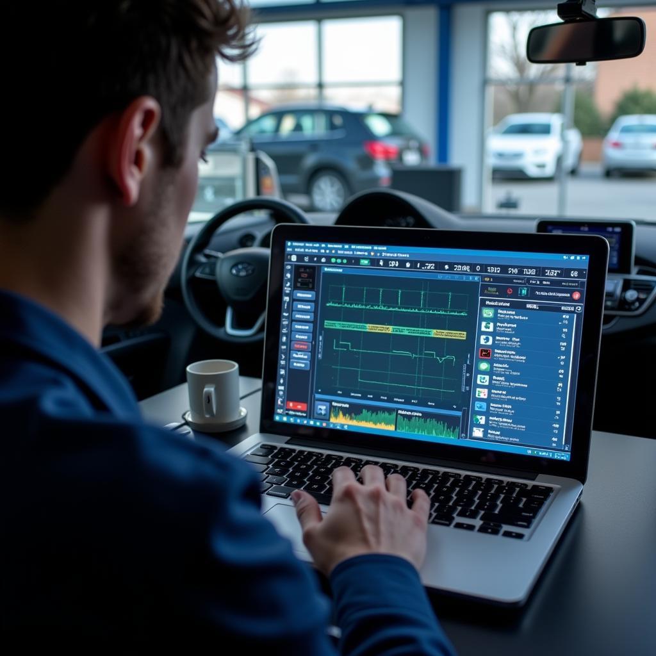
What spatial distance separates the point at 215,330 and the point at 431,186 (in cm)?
174

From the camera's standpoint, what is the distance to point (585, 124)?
981 centimetres

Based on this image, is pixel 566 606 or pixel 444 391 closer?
pixel 566 606

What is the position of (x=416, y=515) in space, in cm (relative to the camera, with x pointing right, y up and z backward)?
(10, -22, -87)

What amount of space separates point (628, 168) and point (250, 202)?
32.1 ft

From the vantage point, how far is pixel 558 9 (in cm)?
131

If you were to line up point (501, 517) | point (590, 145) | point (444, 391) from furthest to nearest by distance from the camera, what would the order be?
point (590, 145), point (444, 391), point (501, 517)

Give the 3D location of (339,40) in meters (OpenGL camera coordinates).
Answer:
(0.15, 3.85, -10.12)

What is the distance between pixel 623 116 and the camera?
9.81 m

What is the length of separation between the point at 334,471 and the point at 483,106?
9.62 meters

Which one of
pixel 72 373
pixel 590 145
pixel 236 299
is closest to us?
pixel 72 373

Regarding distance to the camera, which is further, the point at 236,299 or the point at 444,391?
the point at 236,299

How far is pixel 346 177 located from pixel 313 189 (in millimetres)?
531

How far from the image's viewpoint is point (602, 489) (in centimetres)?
108

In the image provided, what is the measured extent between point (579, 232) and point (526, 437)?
0.81 metres

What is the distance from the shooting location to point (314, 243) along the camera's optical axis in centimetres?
121

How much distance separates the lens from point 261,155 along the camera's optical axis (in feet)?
12.4

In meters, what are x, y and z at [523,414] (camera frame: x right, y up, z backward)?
(0.27, -0.12, -1.06)

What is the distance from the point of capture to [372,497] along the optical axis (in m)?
0.88

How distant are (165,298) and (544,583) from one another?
1669 millimetres

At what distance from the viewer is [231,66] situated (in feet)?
3.04

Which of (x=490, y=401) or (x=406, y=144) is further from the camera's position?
(x=406, y=144)

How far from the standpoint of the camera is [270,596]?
1.64 feet
